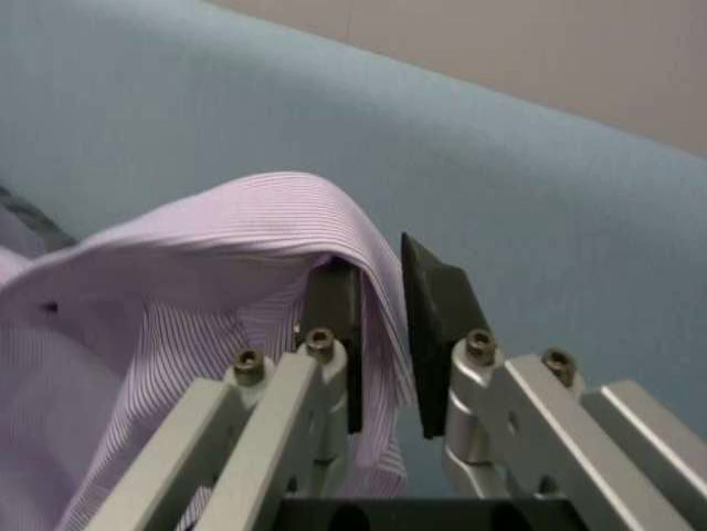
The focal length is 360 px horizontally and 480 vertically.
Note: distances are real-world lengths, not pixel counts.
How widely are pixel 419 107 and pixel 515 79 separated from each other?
0.476 ft

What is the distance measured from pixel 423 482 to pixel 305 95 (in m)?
0.384

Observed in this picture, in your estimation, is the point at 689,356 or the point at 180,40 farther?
the point at 180,40

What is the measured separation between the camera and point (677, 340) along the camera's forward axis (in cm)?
30.9

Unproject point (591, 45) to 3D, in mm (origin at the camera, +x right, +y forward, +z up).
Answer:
(265, 390, 183)

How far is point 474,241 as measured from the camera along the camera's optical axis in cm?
36.9

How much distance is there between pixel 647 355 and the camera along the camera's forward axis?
322 millimetres

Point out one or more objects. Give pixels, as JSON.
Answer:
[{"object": "shirt", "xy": [220, 267]}]

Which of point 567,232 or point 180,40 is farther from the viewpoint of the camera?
point 180,40

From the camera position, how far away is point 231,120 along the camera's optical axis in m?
0.473

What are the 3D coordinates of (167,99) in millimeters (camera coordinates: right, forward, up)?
(-267, 520, 185)

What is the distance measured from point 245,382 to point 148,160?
0.589 meters

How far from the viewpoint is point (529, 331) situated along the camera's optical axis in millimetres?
364

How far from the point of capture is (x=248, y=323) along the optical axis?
0.158 m

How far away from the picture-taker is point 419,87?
0.378 metres

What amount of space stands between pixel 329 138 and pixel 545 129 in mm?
224

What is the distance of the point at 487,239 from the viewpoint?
1.189 feet
